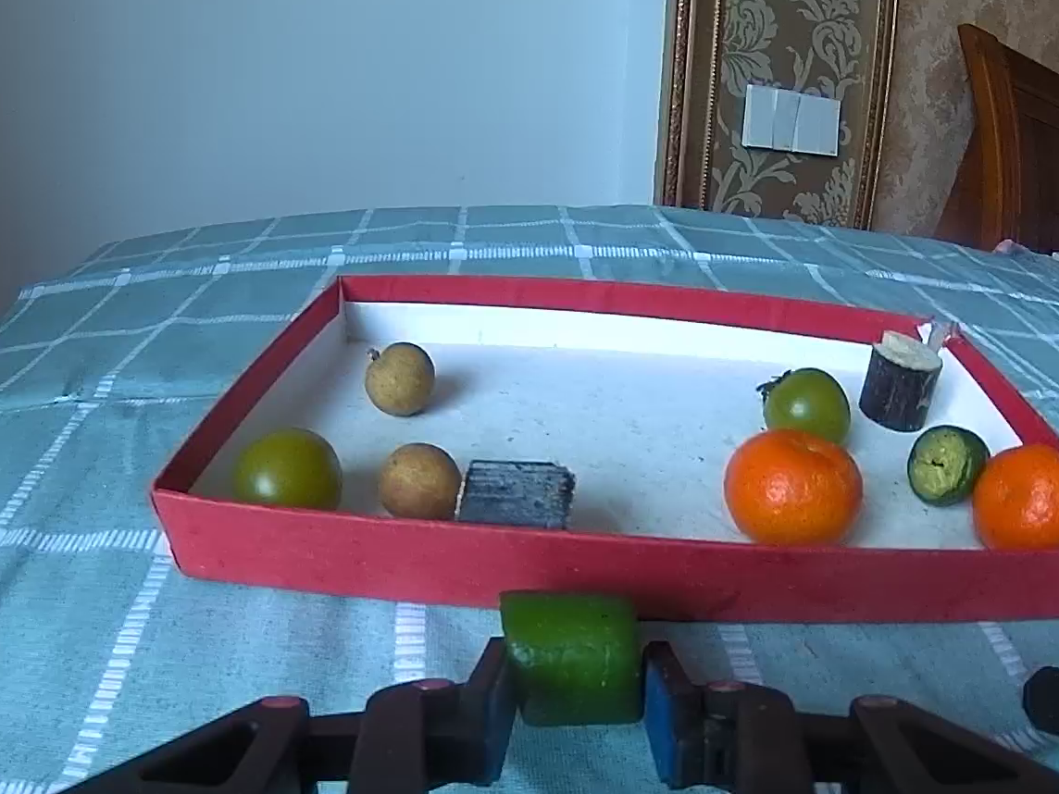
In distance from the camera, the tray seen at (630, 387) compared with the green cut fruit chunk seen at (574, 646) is farther.
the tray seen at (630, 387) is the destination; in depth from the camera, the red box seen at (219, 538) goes farther
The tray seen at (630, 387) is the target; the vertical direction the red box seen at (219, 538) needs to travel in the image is up.
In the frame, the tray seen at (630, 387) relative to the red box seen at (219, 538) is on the right.
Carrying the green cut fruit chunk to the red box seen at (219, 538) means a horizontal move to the left in the frame.
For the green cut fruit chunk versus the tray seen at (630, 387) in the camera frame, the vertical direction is down.
